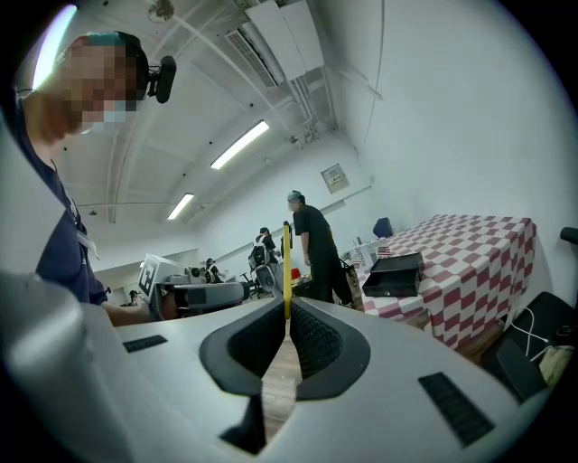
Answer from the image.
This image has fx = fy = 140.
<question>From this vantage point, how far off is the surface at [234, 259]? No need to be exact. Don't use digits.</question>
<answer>Four hundred twelve centimetres</answer>
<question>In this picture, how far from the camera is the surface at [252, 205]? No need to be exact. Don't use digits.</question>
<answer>Three hundred fifty-nine centimetres</answer>
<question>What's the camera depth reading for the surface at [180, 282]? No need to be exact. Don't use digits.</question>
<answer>Sixteen centimetres</answer>
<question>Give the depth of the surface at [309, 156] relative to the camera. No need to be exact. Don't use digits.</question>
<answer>Two hundred ninety-eight centimetres</answer>
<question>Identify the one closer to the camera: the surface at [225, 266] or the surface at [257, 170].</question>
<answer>The surface at [257, 170]</answer>
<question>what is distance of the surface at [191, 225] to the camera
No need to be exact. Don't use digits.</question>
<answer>Four hundred forty-eight centimetres</answer>
